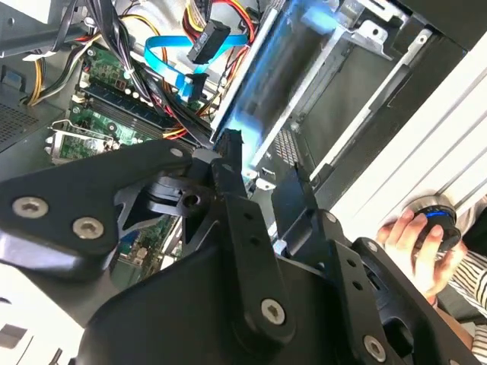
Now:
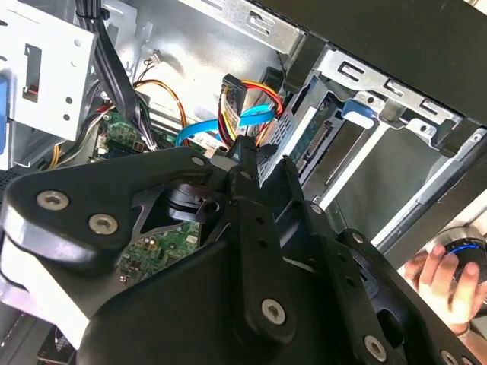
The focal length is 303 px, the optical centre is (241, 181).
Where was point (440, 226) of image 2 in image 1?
[391, 134]
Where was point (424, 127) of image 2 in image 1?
[376, 31]
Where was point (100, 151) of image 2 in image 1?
[81, 85]
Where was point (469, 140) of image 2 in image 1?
[415, 42]
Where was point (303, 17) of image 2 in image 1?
out of view
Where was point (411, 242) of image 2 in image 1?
[364, 152]
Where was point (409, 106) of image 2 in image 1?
[360, 1]
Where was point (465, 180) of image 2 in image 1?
[412, 82]
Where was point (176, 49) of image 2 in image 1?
out of view
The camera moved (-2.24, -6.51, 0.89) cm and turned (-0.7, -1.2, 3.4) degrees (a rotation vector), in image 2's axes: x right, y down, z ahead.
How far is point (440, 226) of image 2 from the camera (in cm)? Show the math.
Match in image 1: (391, 134)
Lens distortion: small
Corrected for the turn = (391, 134) rotated by (0.7, 1.2, -3.4) degrees = (396, 121)
Shift in y = 121 - 226 = -105 px
Pixels from centre = 121 - 181 = -60 px
Depth = (focal length * move down - pixels from centre * move ahead) / shift = (303 * (-6.51) - (-60) * 0.89) / (-105) = (-1972.53 - (-53.4)) / (-105) = -1919.13 / (-105) = 18.3 cm
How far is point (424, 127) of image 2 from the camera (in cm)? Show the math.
Match in image 1: (376, 31)
Lens distortion: small
Corrected for the turn = (376, 31) rotated by (0.7, 1.2, -3.4) degrees = (375, 17)
Shift in y = 17 - 127 = -110 px
Pixels from centre = 17 - 181 = -164 px
Depth = (focal length * move down - pixels from centre * move ahead) / shift = (303 * (-6.51) - (-164) * 0.89) / (-110) = (-1972.53 - (-145.96)) / (-110) = -1826.57 / (-110) = 16.6 cm
